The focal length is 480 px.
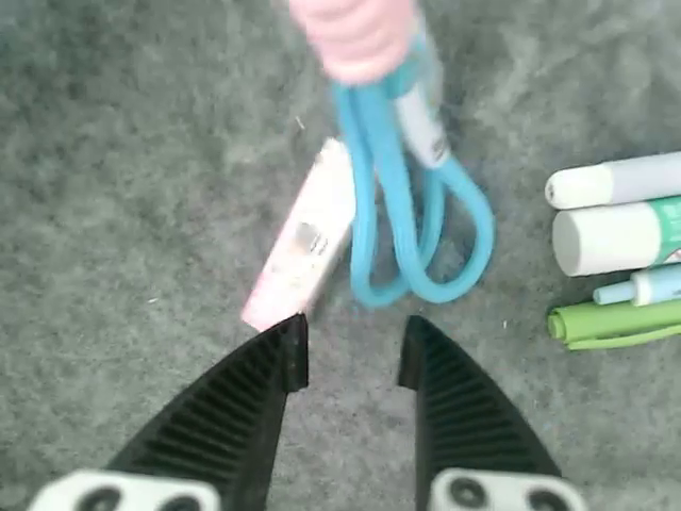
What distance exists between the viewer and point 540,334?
0.162m

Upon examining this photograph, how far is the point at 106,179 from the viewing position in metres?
0.141

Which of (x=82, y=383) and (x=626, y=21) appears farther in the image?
(x=82, y=383)

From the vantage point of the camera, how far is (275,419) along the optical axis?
0.107 metres

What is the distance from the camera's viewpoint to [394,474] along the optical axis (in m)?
0.182

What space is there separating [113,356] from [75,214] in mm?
49

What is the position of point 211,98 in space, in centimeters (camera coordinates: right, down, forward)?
(-3.8, -4.4, 13.3)

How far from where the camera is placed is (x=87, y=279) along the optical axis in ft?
0.499

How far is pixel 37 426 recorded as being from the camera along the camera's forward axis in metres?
0.172

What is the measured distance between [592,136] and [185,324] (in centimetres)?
13.8

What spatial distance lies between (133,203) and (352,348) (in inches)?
3.26

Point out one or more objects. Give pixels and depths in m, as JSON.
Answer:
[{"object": "pink eraser", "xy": [303, 249], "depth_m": 0.144}, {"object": "green pen", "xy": [616, 323], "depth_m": 0.149}, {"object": "white pen", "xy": [616, 179], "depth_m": 0.134}, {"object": "blue pen", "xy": [643, 284], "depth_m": 0.145}, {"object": "glue stick", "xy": [616, 236], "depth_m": 0.134}]

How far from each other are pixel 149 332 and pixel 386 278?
8.0 cm

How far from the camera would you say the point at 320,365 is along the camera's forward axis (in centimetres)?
16.5

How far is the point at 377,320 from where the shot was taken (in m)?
0.159

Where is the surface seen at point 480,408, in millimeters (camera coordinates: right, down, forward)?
(26, 31, 97)

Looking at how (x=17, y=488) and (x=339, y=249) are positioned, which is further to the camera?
(x=17, y=488)

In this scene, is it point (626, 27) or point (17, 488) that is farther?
point (17, 488)
